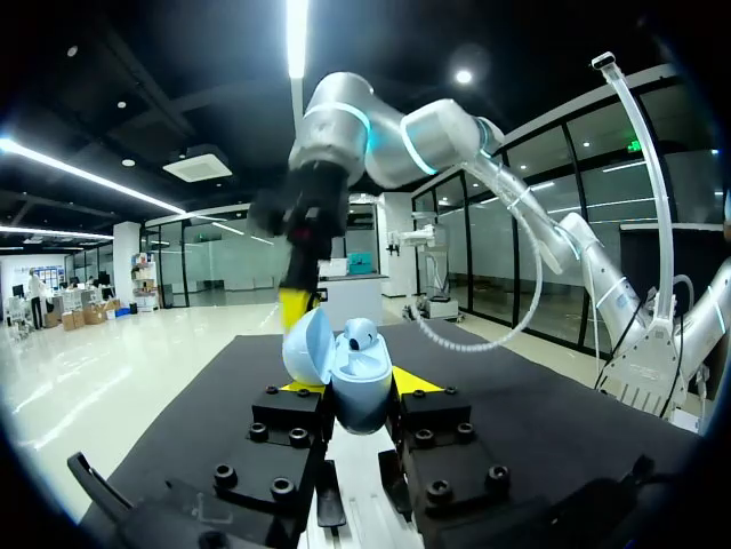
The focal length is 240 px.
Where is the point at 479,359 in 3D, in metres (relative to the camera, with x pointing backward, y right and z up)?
(-0.439, 0.227, -0.167)

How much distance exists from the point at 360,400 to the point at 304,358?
0.097ft

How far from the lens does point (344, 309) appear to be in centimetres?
258.8

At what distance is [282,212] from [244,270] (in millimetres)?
5245

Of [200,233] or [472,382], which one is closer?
[472,382]

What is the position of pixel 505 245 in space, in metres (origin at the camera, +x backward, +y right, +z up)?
(-2.749, 1.771, 0.431)

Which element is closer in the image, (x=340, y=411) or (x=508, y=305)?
(x=340, y=411)

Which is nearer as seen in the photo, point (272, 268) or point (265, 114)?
point (265, 114)

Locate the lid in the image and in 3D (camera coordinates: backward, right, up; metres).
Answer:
(306, 348), at (-0.088, -0.024, -0.027)

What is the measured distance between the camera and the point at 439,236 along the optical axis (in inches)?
130.77

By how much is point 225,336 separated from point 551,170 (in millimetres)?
4494

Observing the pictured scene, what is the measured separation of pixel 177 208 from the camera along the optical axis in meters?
4.03

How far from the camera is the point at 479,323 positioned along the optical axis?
291.6 centimetres

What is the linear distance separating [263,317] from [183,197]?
3359 millimetres

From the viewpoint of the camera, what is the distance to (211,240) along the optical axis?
461.7 centimetres

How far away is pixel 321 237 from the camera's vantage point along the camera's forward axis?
23.3 centimetres

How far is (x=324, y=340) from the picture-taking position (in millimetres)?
102

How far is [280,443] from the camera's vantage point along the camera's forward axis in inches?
2.38
